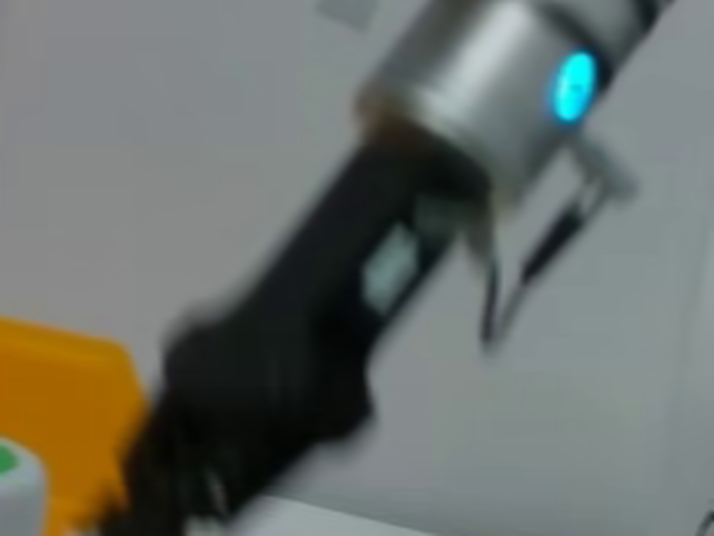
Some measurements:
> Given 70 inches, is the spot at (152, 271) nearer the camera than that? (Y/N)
Y.
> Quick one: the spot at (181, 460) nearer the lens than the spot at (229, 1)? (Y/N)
Y.
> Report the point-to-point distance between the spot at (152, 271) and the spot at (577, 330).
9 inches.
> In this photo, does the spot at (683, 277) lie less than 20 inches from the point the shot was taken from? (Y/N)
N.
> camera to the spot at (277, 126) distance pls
32 inches.
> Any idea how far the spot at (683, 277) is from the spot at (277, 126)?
8 inches.
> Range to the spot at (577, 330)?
32 inches.
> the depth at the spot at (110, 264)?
33 inches.
